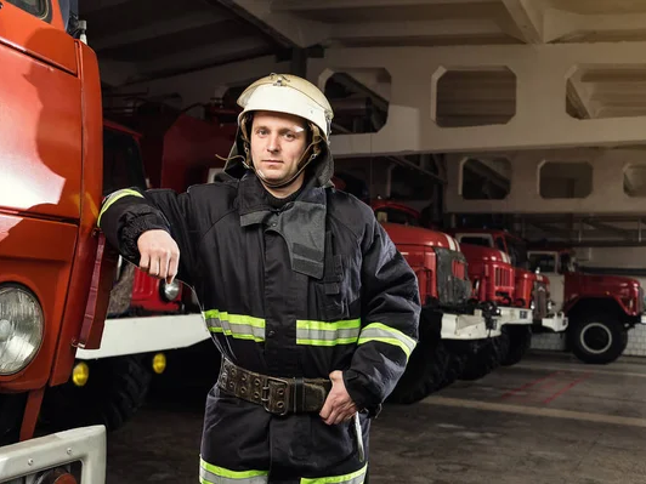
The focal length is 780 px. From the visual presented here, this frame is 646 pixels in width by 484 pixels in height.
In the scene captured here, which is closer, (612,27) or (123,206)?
(123,206)

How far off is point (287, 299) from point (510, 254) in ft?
39.0

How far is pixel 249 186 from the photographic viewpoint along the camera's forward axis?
2.19 meters

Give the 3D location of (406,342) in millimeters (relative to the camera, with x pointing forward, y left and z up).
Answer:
(2169, -231, -280)

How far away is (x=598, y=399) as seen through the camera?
9.16 metres

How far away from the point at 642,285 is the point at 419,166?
27.2ft

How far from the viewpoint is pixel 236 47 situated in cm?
937

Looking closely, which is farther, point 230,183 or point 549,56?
point 549,56

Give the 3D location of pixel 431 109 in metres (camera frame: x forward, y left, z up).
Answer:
(8.72, -1.21, 1.48)

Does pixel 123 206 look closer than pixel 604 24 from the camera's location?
Yes

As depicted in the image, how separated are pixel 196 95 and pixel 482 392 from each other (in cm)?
503

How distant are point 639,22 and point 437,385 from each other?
14.1ft

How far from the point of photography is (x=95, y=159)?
1958 millimetres

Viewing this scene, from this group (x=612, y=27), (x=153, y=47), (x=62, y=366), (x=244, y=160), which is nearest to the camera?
(x=62, y=366)

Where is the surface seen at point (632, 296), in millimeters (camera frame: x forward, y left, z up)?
(15234, -5998, -1061)

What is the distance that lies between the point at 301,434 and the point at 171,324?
2.67 metres

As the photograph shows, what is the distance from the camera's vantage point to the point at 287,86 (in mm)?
2151

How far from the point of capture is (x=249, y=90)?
87.5 inches

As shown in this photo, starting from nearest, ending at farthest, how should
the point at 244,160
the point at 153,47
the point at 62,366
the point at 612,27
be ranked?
the point at 62,366, the point at 244,160, the point at 612,27, the point at 153,47

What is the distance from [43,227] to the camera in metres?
1.79

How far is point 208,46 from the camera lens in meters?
9.54

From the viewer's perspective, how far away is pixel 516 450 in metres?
5.84

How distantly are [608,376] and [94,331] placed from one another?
11.7 meters
